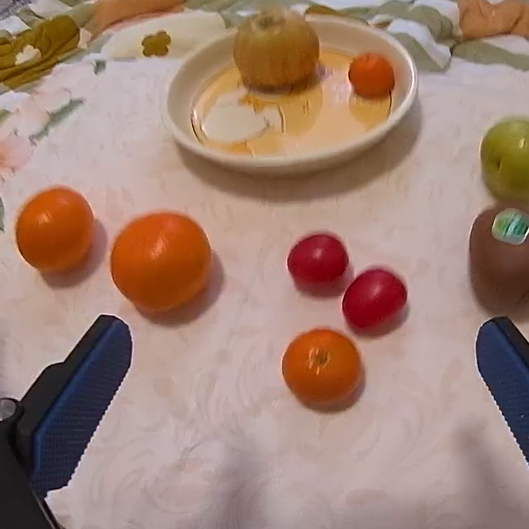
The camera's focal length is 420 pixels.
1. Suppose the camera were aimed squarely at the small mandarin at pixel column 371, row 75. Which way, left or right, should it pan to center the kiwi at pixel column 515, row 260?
right
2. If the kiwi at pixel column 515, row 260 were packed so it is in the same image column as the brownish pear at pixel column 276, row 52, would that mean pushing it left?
yes
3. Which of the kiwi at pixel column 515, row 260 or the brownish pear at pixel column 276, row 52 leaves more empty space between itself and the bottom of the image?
the brownish pear
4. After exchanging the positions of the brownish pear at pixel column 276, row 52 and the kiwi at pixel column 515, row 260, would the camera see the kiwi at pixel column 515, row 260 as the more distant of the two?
yes
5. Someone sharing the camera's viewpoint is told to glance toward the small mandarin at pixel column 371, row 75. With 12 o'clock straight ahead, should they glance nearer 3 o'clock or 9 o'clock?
3 o'clock
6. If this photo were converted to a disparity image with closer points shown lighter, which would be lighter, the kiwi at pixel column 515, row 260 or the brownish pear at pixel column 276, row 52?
the kiwi
